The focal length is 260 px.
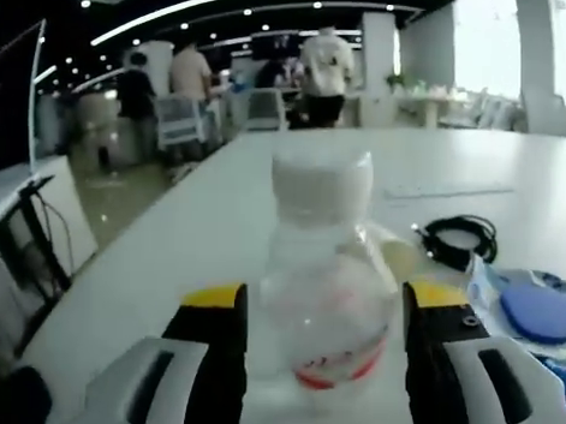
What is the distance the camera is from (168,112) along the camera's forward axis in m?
2.262

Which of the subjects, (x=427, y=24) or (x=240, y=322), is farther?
(x=427, y=24)

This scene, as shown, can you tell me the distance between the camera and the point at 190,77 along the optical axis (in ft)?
7.960

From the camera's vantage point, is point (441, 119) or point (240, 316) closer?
point (240, 316)

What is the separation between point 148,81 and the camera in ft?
8.213

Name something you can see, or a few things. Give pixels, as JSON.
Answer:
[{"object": "clear bottle", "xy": [323, 281]}]

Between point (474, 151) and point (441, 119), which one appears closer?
point (474, 151)

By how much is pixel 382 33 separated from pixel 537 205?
18.754 ft

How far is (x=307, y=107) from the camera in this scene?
2.459 meters

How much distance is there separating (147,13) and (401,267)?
16.732 feet

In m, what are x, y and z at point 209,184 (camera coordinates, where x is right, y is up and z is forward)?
(-0.159, 0.056, 0.534)

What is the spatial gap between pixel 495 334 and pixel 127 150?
14.341 ft

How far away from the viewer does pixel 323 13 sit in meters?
4.212

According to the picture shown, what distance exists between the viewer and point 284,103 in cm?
224.1

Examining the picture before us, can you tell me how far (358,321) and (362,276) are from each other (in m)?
0.019

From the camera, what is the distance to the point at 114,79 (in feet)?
10.175

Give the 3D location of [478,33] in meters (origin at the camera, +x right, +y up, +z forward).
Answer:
(2.760, 2.525, 2.157)

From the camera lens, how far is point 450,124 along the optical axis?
220.6cm
